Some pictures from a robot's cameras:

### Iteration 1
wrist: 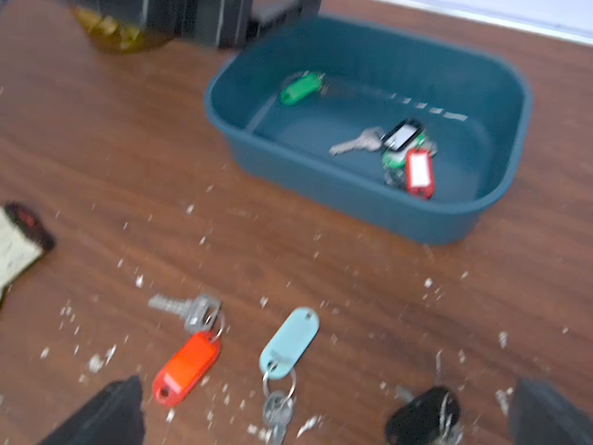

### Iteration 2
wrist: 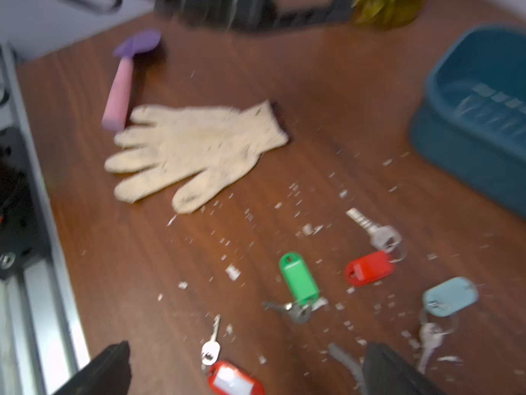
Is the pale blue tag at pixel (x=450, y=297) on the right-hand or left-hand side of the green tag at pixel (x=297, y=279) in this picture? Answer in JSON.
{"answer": "right"}
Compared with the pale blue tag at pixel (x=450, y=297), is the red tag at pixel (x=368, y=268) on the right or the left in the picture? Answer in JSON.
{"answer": "left"}
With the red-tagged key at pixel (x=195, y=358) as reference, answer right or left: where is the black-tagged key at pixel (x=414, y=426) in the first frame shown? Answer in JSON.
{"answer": "right"}
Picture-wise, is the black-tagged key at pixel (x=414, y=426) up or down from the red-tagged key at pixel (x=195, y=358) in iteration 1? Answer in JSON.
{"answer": "down"}
